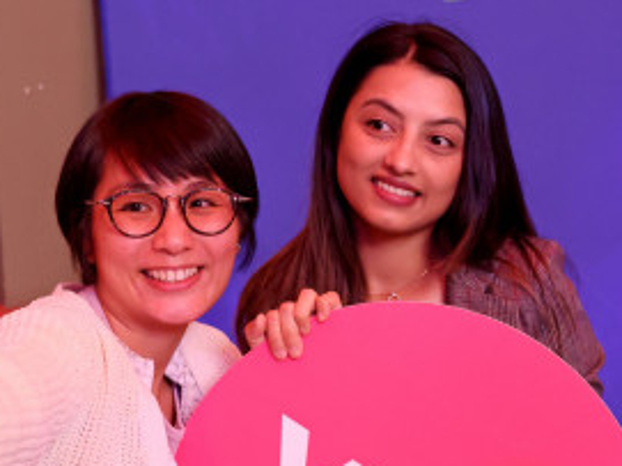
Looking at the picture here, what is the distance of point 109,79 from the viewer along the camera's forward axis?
7.62 feet

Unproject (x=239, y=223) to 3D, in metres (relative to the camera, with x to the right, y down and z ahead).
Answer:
(-0.07, -0.01, 1.32)

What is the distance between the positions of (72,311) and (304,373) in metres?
0.27

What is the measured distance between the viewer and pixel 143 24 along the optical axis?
2.31m

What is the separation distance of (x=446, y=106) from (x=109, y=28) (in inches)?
36.0

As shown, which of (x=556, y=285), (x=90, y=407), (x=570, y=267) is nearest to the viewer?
(x=90, y=407)

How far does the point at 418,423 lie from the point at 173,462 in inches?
10.4

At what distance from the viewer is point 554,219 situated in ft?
8.06

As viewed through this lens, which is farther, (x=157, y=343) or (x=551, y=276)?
(x=551, y=276)

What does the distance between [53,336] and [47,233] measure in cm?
125

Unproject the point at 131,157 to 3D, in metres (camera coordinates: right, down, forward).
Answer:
(-0.17, -0.07, 1.24)

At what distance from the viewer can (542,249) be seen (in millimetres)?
1667

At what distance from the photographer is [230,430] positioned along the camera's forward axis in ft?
4.33

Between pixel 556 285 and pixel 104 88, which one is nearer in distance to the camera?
pixel 556 285

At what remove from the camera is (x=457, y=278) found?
160 centimetres

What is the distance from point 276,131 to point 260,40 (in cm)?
17

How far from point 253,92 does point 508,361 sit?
1100mm

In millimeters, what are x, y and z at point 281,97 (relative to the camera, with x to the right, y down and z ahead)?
(-53, -244, 2354)

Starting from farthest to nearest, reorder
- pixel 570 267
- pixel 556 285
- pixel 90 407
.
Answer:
pixel 570 267 > pixel 556 285 > pixel 90 407

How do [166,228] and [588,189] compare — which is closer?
[166,228]

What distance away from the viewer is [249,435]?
133 cm

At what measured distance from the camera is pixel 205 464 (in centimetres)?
132

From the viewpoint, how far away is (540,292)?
5.22ft
